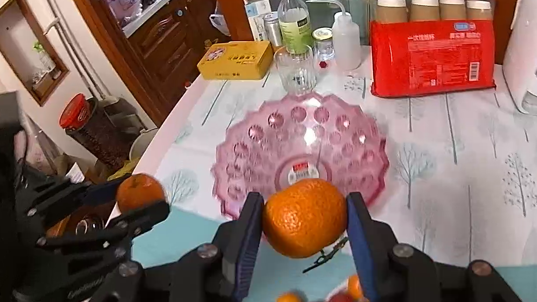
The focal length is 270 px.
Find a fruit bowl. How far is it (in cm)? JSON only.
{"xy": [296, 138], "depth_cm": 50.0}
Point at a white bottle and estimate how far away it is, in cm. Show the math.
Position in the image: (346, 32)
Endpoints: (332, 42), (360, 39)
Size in the image = √((360 − 332)² + (42 − 39)²) = 28 px
Physical size ≈ 6.2 cm
Distance = focal length × physical size / size in the image = 270 × 6.2 / 28 = 59.8 cm
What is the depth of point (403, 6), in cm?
43.7
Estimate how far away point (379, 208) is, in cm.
40.6
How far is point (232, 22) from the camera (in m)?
0.77
